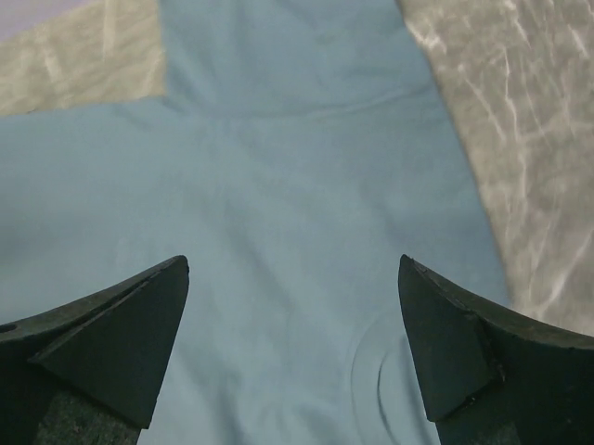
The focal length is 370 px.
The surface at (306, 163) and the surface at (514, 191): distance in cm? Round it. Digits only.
16
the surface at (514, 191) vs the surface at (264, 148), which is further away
surface at (264, 148)
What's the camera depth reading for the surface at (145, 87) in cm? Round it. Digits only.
34
